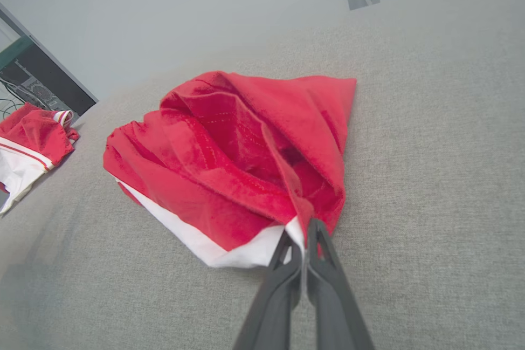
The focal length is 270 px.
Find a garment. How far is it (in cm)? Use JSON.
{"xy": [227, 163], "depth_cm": 16.2}
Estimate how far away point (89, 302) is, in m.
0.227
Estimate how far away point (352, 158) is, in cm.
19.8
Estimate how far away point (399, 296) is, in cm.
14.2
